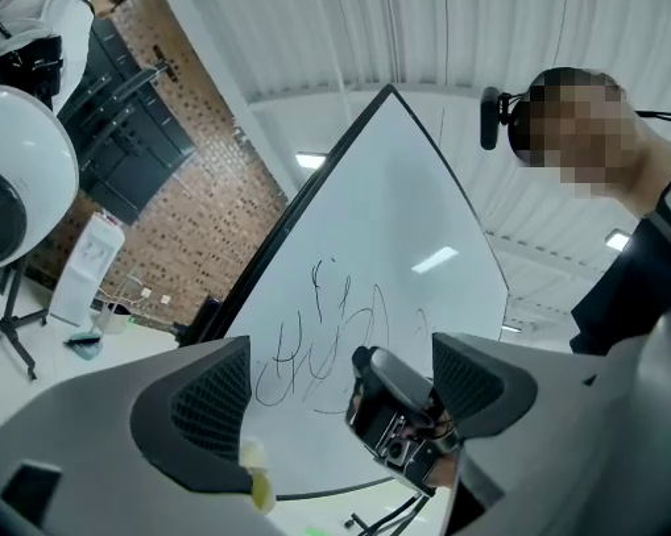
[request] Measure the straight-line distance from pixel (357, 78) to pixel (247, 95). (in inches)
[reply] 56.5 inches
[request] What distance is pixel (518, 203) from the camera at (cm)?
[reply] 157.5 centimetres
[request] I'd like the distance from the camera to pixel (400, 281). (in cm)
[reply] 38.0 centimetres
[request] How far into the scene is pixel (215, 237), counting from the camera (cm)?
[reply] 225.8 centimetres
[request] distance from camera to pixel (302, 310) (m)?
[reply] 0.273 metres
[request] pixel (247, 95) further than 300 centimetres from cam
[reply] no
